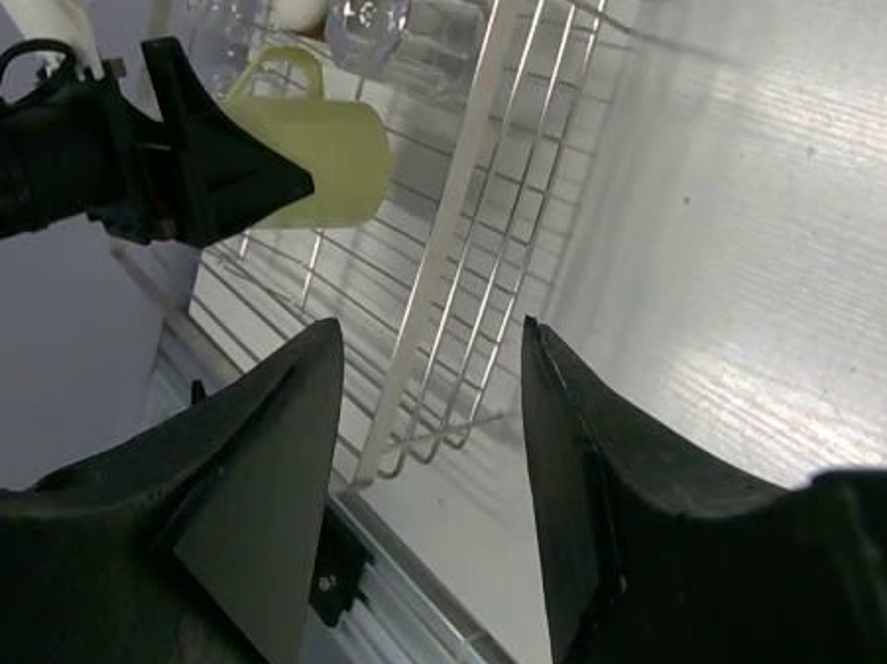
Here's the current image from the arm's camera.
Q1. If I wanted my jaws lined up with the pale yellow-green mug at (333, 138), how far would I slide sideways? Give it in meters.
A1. Close to 0.070 m to the left.

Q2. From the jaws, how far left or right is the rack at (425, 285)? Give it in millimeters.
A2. 10 mm to the left, more or less.

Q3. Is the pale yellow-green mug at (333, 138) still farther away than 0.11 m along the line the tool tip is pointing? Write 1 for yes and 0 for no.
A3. 1

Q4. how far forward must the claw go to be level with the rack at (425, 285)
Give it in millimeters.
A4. About 135 mm, forward only.

